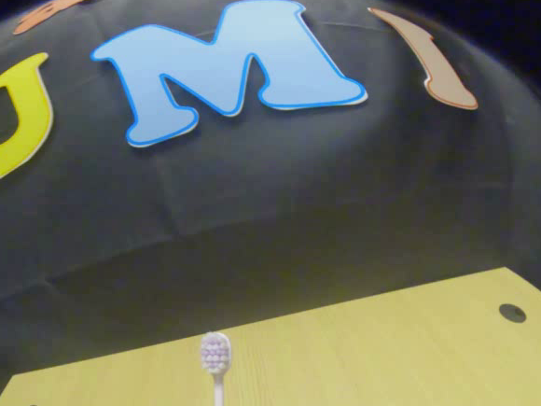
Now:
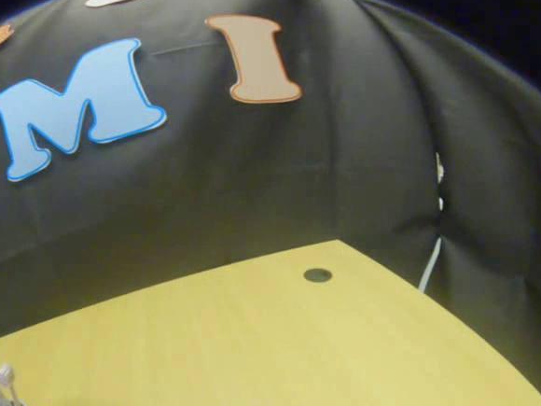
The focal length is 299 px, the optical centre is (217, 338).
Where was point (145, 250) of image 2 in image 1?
[325, 259]
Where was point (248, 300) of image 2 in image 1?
[458, 339]
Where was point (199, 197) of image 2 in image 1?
[396, 200]
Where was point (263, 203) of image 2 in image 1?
[454, 218]
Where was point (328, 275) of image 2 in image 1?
[522, 314]
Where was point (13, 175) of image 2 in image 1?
[137, 138]
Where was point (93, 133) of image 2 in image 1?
[266, 96]
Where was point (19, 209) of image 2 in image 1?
[145, 185]
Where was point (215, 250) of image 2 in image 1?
[402, 268]
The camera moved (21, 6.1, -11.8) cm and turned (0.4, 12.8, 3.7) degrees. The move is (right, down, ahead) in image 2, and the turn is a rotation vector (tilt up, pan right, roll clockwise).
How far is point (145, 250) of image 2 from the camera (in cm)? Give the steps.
Same point in image 1: (325, 259)
Lens distortion: too large to triangulate
Depth by eye ~ 58.6 cm
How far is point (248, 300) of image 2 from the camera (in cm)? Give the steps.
Same point in image 1: (458, 339)
Lens distortion: too large to triangulate
Depth by eye ~ 51.3 cm
